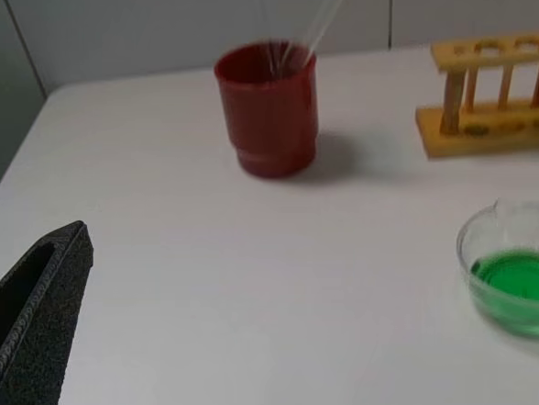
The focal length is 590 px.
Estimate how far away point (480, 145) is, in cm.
49.4
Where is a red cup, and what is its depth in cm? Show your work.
Pixel: (271, 106)
Opposite edges: (264, 42), (268, 177)
Span in pixels = √((268 - 264)² + (177 - 42)²) = 135 px
Real span ≈ 11.4 cm
Depth = focal length × real span / span in pixels = 590 × 11.4 / 135 = 49.8 cm
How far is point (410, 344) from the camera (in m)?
0.367
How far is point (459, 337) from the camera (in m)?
0.368
